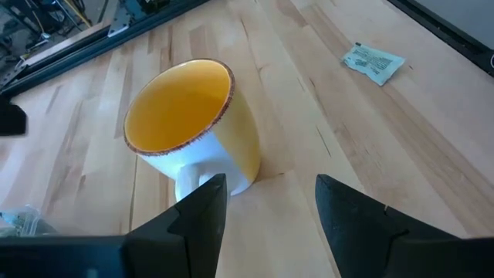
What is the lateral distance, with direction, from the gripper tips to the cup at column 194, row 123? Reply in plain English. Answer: I'd say 5.7 cm to the left.
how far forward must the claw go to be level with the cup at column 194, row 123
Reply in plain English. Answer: 10.9 cm more.
